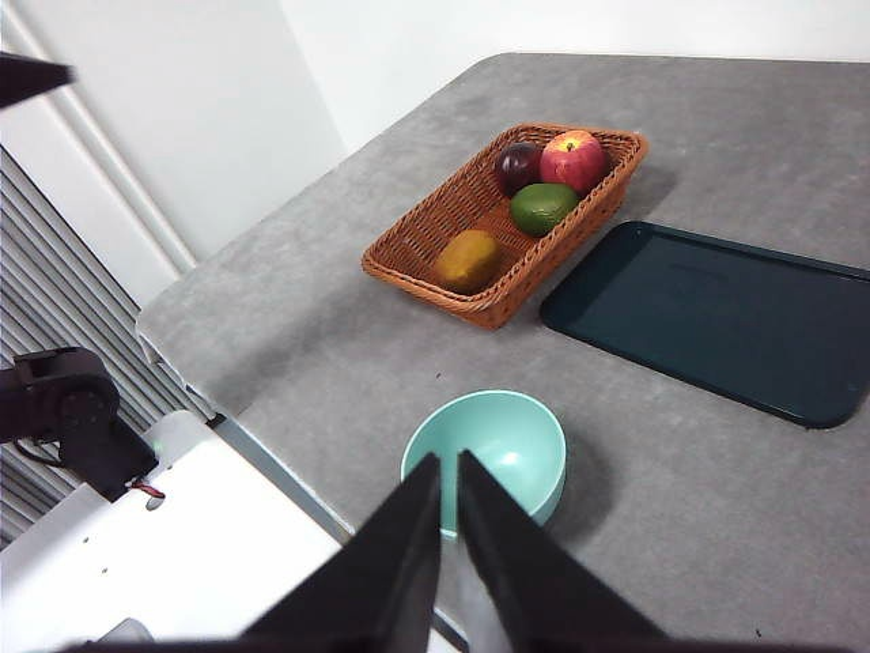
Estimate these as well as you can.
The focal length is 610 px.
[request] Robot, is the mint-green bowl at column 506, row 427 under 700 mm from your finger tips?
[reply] Yes
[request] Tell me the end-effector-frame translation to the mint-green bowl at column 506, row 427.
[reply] 47 mm right / 176 mm down / 312 mm forward
